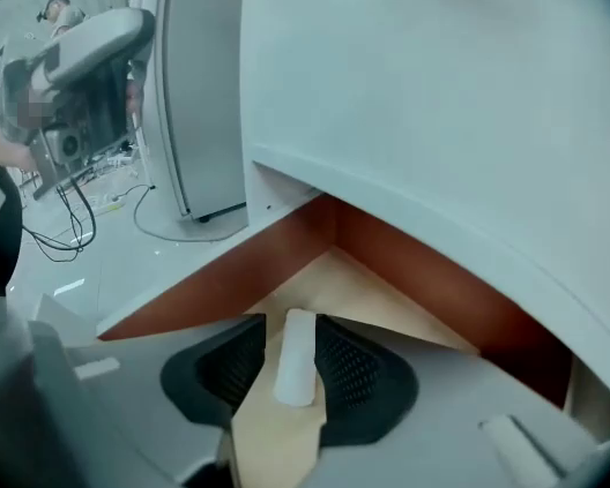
Question: How far off is the spot at pixel (222,212) from whoever took this picture?
Answer: 57.6cm.

Question: How far off is the spot at pixel (225,88) from whoever took this picture?
Answer: 33.2cm.

Question: How far off is the spot at pixel (190,115) from whoever took this picture?
Answer: 31.1cm.

Question: How far off is the spot at pixel (139,229) from whoever took this picture?
Answer: 46.7cm.

